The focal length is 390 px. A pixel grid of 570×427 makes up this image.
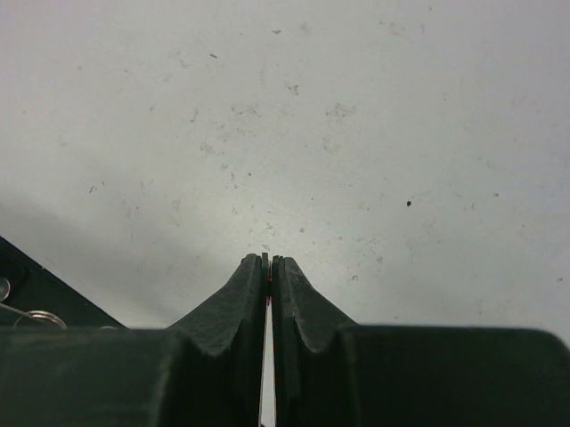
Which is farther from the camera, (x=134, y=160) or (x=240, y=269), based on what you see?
(x=134, y=160)

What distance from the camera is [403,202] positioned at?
44.1 cm

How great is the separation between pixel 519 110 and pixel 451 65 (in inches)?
3.86

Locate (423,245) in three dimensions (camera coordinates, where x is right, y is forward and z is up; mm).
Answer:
(151, 425, -36)

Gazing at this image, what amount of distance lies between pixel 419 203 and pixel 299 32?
11.07 inches

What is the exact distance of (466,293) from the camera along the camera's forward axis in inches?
16.05

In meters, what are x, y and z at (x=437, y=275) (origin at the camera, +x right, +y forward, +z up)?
(0.163, 0.415, -0.066)

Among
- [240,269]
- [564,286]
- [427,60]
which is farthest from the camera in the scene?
[427,60]

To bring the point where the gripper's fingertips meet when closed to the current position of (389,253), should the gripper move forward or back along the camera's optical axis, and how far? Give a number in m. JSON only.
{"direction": "forward", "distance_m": 0.277}

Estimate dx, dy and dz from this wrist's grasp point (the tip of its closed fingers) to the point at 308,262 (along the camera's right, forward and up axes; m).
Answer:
(0.032, 0.280, -0.037)

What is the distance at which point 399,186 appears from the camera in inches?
17.62

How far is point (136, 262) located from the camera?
44.5cm

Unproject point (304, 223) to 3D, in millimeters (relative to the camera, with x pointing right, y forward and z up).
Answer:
(22, 443, -12)

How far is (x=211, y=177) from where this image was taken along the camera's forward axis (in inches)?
18.45

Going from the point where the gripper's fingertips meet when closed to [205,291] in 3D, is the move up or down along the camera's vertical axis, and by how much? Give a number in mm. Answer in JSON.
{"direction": "down", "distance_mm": 69}

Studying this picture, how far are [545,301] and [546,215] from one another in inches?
3.66

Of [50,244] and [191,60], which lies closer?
[50,244]

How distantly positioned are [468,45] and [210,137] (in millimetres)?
350

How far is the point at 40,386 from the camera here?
0.101 feet

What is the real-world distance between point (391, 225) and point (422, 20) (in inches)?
11.34

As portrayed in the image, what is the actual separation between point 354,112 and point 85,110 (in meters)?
0.357

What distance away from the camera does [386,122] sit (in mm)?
473

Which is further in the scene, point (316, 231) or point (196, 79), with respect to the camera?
point (196, 79)

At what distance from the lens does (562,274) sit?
15.98 inches

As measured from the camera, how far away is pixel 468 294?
16.01 inches

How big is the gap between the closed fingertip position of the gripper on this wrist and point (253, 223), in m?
0.300

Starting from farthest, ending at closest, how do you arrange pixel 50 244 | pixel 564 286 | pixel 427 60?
1. pixel 427 60
2. pixel 50 244
3. pixel 564 286
